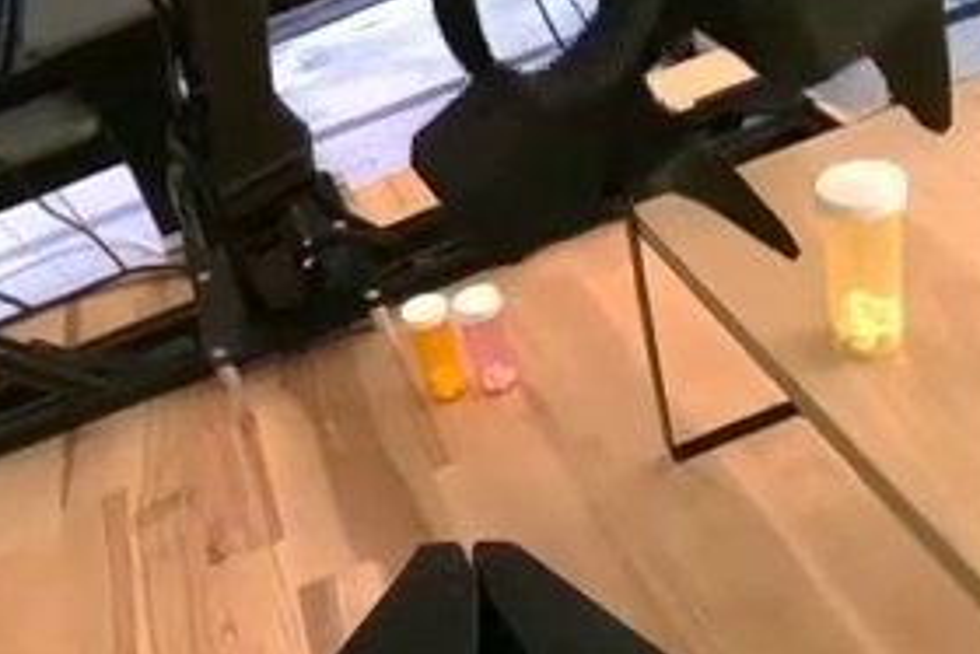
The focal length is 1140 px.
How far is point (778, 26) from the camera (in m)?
0.291
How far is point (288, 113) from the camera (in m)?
0.659
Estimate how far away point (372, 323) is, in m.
0.746
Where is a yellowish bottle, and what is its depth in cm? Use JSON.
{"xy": [862, 187], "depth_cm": 34.7}
